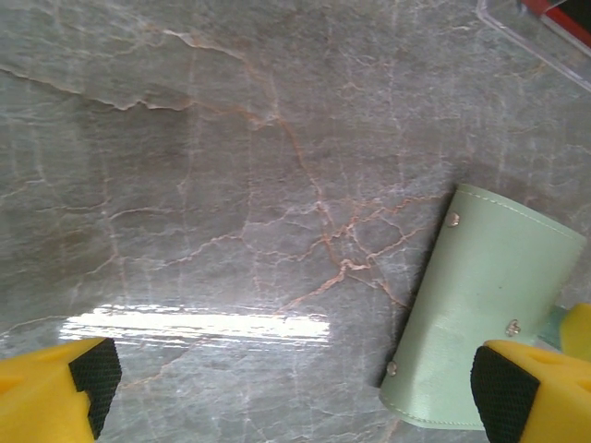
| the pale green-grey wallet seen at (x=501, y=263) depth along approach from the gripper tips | 0.064 metres |
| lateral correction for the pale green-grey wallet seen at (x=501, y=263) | right |
